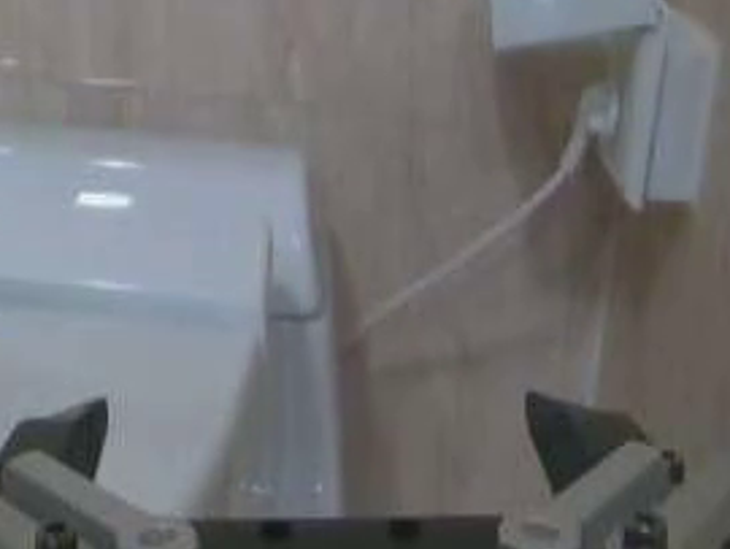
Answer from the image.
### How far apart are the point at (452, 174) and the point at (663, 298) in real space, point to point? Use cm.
I get 19.4 cm.

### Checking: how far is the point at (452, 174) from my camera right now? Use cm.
About 79.7 cm from the camera.

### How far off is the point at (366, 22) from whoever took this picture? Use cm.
About 75.6 cm from the camera.

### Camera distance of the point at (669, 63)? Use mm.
The camera is 627 mm from the point at (669, 63).

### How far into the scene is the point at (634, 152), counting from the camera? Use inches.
I'd estimate 25.6 in.

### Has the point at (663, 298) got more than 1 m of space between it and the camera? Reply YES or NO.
NO

